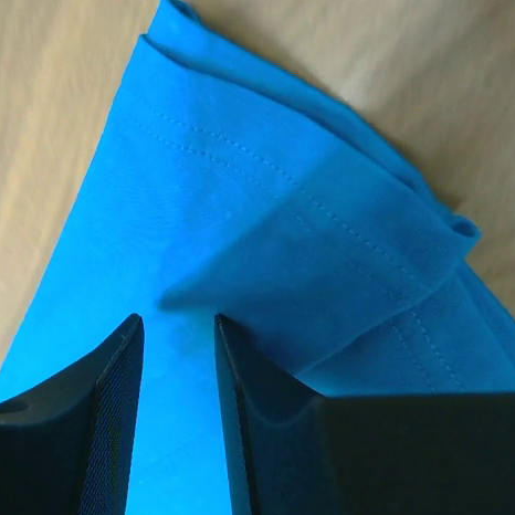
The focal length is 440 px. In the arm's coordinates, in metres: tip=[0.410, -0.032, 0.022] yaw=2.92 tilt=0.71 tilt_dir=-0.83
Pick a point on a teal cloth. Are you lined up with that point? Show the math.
Teal cloth: at (240, 197)
Where the gripper would land, going straight down: (185, 317)
Error right in the picture: about 0.020 m
Error up in the picture: about 0.049 m
Picture right, in the arm's axes = (cos(yaw), sin(yaw)) = (cos(2.92), sin(2.92)) = (-0.976, 0.220)
Picture up, in the arm's axes = (-sin(yaw), cos(yaw)) = (-0.220, -0.976)
Move = error right * picture right + error up * picture up = 0.020 * (-0.976, 0.220) + 0.049 * (-0.220, -0.976) = (-0.030, -0.043) m
Goal = tip + move = (0.410, -0.032) + (-0.030, -0.043) = (0.380, -0.075) m
Length of the move = sqrt((-0.030)^2 + (-0.043)^2) = 0.052 m
Lined up (within 0.02 m)? 0.052 >= 0.02, so no
